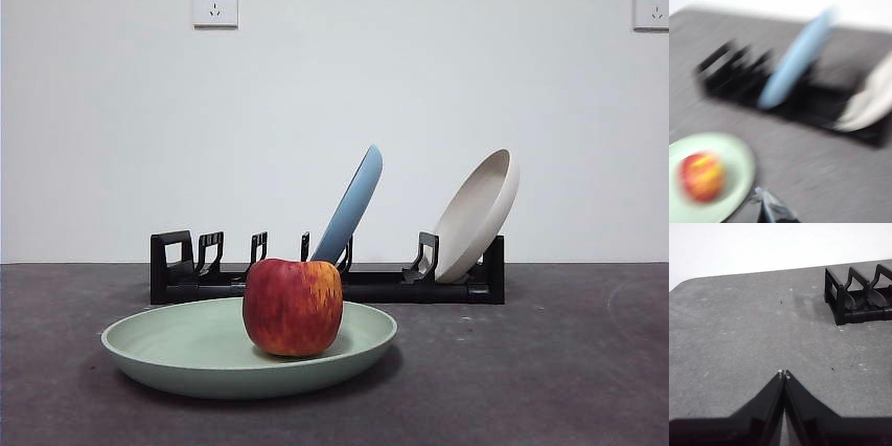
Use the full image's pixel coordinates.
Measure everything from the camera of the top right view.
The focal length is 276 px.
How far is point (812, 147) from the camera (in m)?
0.498
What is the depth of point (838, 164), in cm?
46.5
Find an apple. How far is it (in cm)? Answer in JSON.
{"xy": [701, 176], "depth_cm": 39.9}
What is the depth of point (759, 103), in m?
0.546
